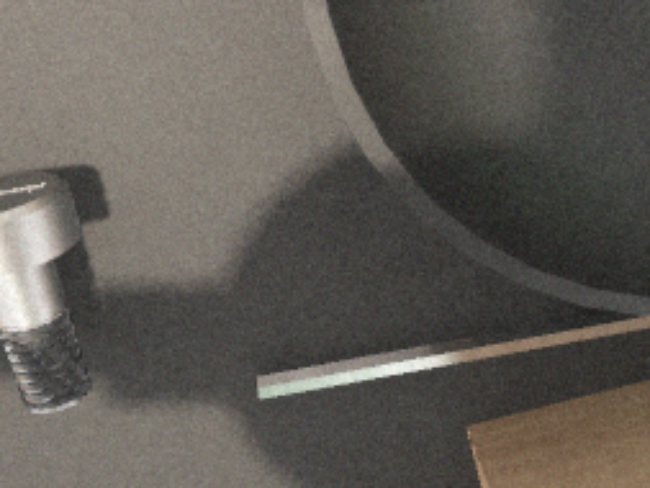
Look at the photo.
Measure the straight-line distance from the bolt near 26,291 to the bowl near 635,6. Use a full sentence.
The distance separating the bolt near 26,291 and the bowl near 635,6 is roughly 4.1 in.
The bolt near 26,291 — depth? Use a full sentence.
The camera is separated from the bolt near 26,291 by 5.4 in.
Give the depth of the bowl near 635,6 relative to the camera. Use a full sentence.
Looking through the camera, the bowl near 635,6 is about 5.5 in away.
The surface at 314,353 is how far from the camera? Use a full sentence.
Seen from the camera, the surface at 314,353 lies at a depth of 6.5 in.
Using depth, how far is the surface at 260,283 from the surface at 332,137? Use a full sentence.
distance from the surface at 260,283 to the surface at 332,137 is roughly 1.2 in
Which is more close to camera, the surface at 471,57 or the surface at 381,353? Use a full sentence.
Looking at the surface at 471,57 and the surface at 381,353, the camera sits closer to the surface at 471,57.
